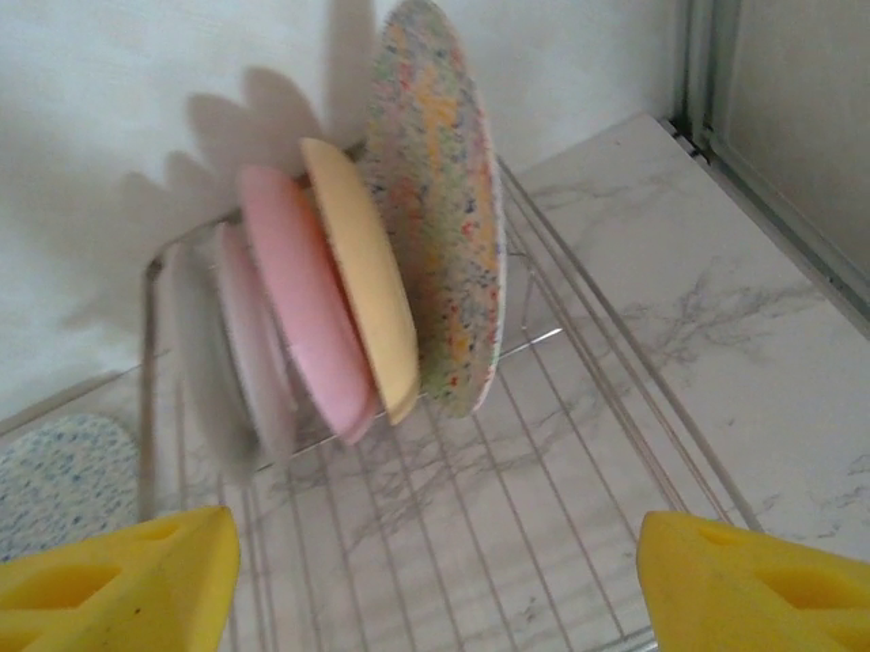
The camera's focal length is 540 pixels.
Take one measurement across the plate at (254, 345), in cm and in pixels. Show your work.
Real size: about 15.7 cm
Edge pixels: (222, 223), (286, 460)
Size in the image = sqrt((286 - 222)^2 + (460 - 223)^2) = 245 px
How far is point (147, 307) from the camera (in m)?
0.431
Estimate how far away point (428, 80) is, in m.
0.301
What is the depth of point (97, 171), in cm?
38.7
